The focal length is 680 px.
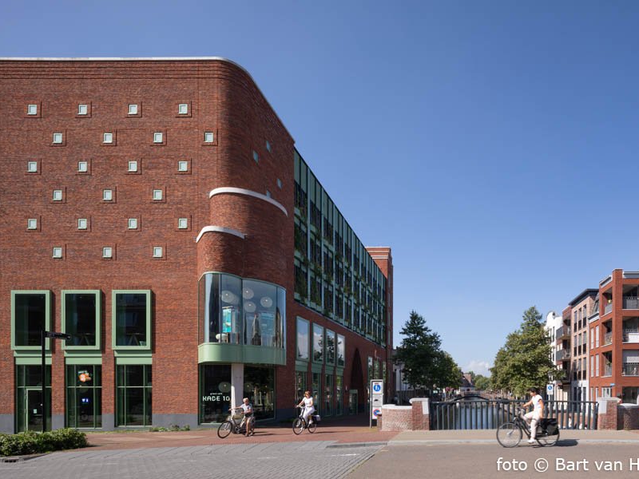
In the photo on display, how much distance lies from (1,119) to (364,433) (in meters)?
25.6

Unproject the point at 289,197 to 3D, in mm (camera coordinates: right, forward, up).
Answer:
(-1979, 45062, 2765)

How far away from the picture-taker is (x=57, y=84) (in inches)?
1466

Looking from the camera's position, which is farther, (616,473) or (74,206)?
(74,206)

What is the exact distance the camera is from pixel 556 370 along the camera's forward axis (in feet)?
262

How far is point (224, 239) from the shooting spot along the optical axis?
34.7 meters

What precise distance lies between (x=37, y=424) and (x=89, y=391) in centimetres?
314

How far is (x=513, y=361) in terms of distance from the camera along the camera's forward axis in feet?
253

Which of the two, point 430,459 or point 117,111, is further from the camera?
point 117,111

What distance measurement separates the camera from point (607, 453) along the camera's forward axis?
1875 centimetres

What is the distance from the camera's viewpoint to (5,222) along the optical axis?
3659 cm

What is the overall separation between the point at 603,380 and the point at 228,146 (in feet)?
162

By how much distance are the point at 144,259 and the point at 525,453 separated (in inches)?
929

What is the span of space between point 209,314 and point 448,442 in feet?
51.9

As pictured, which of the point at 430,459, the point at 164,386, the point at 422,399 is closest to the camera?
the point at 430,459

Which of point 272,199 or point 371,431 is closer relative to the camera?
point 371,431

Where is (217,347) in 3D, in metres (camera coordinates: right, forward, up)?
(-5.05, 33.84, -5.36)

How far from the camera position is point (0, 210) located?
120ft

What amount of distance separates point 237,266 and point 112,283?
6935 millimetres

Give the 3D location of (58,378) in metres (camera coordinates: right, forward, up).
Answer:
(-13.52, 35.40, -7.18)

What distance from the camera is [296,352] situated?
43937mm

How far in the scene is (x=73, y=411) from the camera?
35405 millimetres

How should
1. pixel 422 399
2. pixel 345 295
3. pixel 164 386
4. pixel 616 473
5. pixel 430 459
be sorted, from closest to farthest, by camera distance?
pixel 616 473
pixel 430 459
pixel 422 399
pixel 164 386
pixel 345 295
